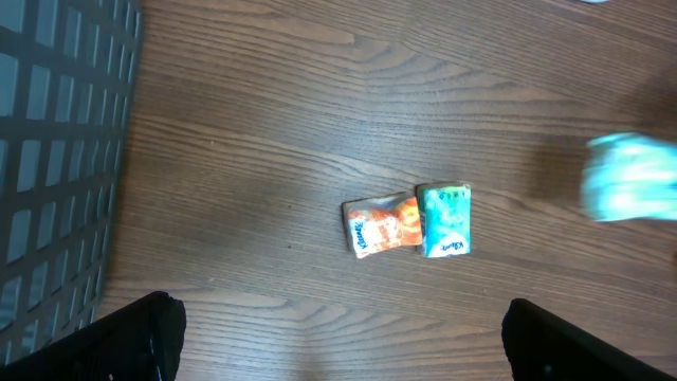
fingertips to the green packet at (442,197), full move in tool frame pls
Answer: 104 millimetres right, 87 millimetres down and 241 millimetres forward
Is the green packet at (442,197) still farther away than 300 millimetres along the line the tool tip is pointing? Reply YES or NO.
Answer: NO
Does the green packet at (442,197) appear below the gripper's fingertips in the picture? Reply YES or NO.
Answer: NO
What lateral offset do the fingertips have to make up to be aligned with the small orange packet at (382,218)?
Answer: 42 millimetres right
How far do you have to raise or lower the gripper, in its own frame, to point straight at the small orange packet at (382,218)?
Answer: 102 millimetres down
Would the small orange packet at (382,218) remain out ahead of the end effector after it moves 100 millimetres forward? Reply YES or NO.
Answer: YES
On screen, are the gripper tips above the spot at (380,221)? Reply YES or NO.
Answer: NO
